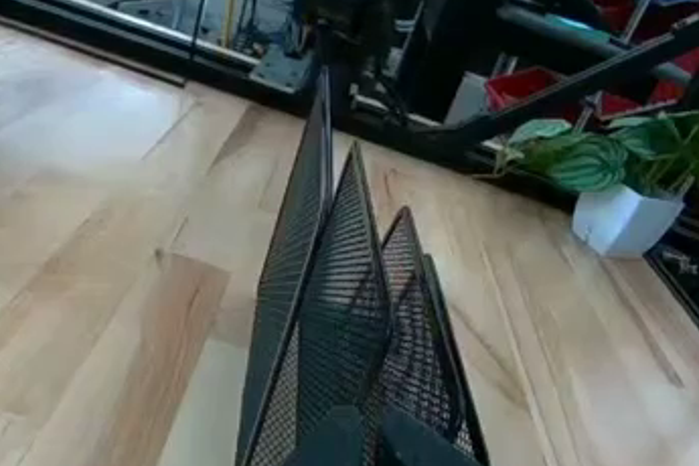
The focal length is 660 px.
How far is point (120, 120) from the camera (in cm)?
50.5
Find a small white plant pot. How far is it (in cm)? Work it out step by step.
Position in the image: (623, 219)
Edges: (577, 209), (663, 234)
Apparent size = √((663 − 577)² + (234 − 209)²) = 90 px
True size ≈ 8.9 cm
Distance from the camera = focal length × true size ÷ apparent size = 660 × 8.9 ÷ 90 = 65.3 cm
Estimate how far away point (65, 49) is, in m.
0.601
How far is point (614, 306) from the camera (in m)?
0.574
